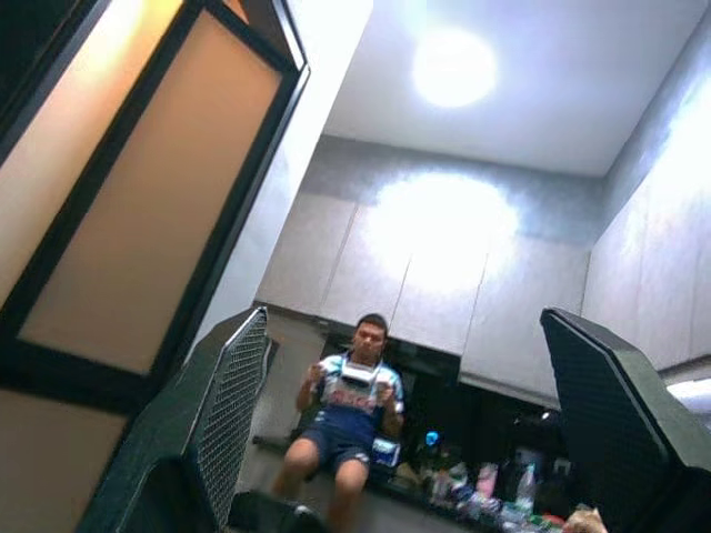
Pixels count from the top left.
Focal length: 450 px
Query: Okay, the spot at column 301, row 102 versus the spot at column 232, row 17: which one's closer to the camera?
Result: The spot at column 232, row 17 is closest.
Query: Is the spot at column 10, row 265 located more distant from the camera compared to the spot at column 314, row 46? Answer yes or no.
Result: No.
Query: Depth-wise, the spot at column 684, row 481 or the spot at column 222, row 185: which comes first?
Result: That would be the spot at column 684, row 481.
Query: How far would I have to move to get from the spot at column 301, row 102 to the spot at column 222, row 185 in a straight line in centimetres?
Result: Roughly 37.4 centimeters.
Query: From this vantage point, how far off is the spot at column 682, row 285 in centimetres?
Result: Looks like 121.6 centimeters.
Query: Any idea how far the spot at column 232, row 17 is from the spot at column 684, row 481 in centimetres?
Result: Around 122.9 centimeters.
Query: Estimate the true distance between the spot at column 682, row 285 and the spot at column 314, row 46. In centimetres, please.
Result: I get 121.8 centimeters.
